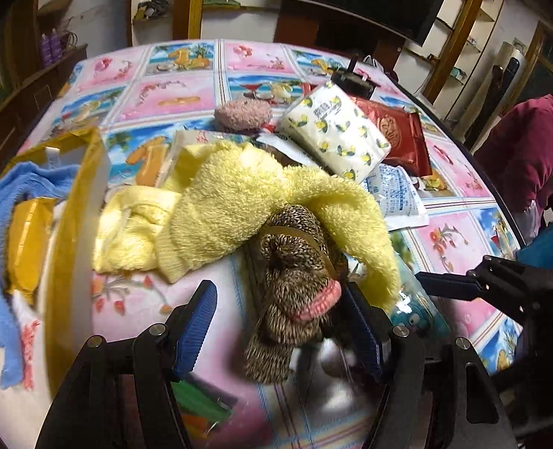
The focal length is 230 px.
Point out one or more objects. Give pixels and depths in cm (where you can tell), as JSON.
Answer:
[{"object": "yellow fluffy towel", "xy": [243, 195], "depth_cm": 11.1}, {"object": "blue towel", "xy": [1, 217]}, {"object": "person", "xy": [527, 150]}, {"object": "pink cuff", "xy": [319, 302], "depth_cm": 9.1}, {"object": "yellow-edged box", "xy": [75, 217]}]

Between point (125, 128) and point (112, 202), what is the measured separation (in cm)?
11.6

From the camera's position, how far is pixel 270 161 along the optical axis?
0.12 metres

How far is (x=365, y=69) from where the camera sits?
0.47 meters

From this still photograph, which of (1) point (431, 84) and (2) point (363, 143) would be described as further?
(1) point (431, 84)

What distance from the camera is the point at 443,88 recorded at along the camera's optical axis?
1.54 metres

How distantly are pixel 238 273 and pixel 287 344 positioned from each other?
58mm

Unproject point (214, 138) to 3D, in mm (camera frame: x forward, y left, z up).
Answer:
(181, 52, 73)

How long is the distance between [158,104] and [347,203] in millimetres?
252

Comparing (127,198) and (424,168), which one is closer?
(127,198)

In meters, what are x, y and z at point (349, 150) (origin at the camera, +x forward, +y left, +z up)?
(0.151, -0.051, 0.052)

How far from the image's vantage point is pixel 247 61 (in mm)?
340

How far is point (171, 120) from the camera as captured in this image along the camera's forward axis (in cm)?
21.1

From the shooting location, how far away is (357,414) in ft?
0.31

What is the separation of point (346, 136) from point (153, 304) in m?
0.17

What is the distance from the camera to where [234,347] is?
111 mm

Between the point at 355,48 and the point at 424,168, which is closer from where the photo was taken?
the point at 424,168

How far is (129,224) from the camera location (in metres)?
0.12
